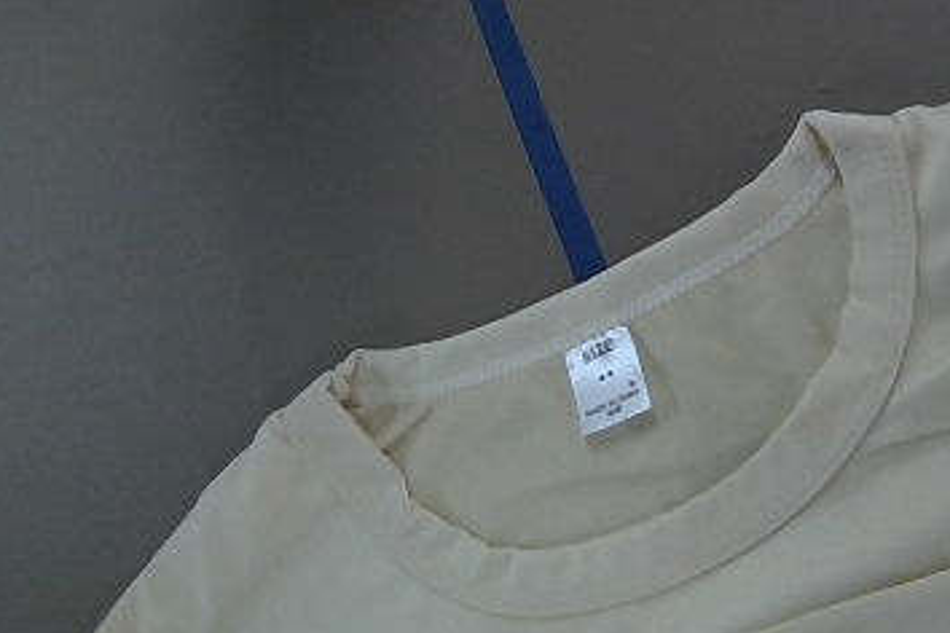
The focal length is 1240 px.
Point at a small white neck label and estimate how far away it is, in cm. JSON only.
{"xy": [610, 384], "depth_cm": 33.1}
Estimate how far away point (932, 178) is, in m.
0.302
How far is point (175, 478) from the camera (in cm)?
39.0
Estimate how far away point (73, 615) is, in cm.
39.9
